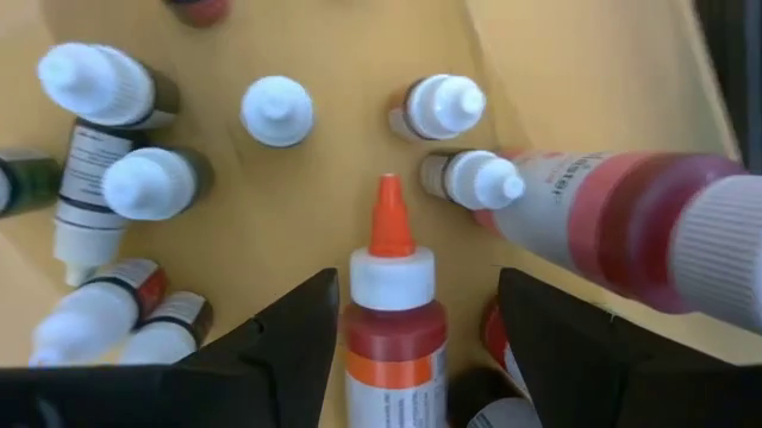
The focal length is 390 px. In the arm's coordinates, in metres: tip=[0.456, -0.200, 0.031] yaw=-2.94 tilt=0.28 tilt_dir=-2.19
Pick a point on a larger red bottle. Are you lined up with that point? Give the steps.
Larger red bottle: pixel (619, 214)
Spot straight below the gripper: (411, 273)
Gap right in the picture ~ 0.032 m
Gap up in the picture ~ 0.023 m
Picture right, in the arm's axes = (cos(yaw), sin(yaw)) = (cos(-2.94), sin(-2.94)) = (-0.980, -0.200)
Picture up, in the arm's axes = (-sin(yaw), cos(yaw)) = (0.200, -0.980)
Move = gap right * picture right + gap up * picture up = 0.032 * (-0.980, -0.200) + 0.023 * (0.200, -0.980) = (-0.027, -0.029) m
Target = tip + move = (0.456, -0.200) + (-0.027, -0.029) = (0.429, -0.229) m
Length of the move = sqrt((-0.027)**2 + (-0.029)**2) = 0.040 m
Lined up (within 0.02 m)? 0.040 >= 0.02, so no
